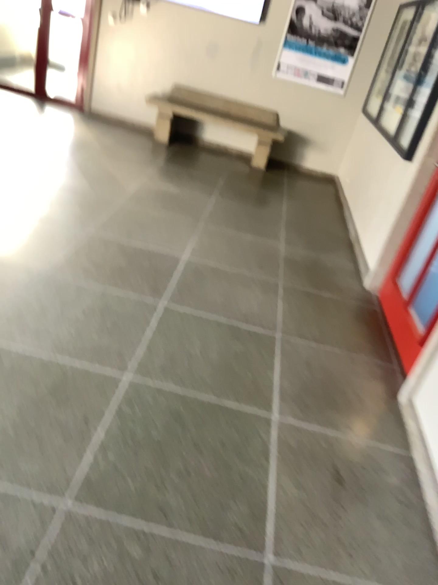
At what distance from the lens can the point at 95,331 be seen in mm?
2451

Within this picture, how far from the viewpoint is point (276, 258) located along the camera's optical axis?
3783 mm

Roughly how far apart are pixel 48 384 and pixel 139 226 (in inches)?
73.3

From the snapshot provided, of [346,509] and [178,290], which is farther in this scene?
[178,290]

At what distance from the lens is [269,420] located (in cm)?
219

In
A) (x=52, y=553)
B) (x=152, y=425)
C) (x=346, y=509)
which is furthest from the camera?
(x=152, y=425)

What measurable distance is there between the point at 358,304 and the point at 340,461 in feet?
5.11

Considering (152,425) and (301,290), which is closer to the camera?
(152,425)

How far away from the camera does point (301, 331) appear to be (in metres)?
2.92

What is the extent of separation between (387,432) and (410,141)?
2.28 meters

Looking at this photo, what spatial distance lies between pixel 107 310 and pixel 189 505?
47.9 inches

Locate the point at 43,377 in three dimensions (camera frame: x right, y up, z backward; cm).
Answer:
(-75, -37, -210)

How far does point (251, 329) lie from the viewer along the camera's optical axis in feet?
9.21

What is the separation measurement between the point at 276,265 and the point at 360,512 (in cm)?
208

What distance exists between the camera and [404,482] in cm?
205

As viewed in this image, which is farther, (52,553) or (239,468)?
(239,468)

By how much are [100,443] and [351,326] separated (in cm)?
183

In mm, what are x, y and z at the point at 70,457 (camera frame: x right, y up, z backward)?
(-539, -599, -1777)

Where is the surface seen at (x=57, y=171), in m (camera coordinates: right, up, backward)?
(-1.45, 1.06, -4.39)

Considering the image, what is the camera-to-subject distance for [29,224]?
3328 millimetres

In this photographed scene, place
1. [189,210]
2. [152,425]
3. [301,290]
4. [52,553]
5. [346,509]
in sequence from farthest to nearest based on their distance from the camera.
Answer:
[189,210] > [301,290] > [152,425] > [346,509] > [52,553]

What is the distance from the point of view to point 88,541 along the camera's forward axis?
60.0 inches

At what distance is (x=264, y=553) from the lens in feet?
5.32
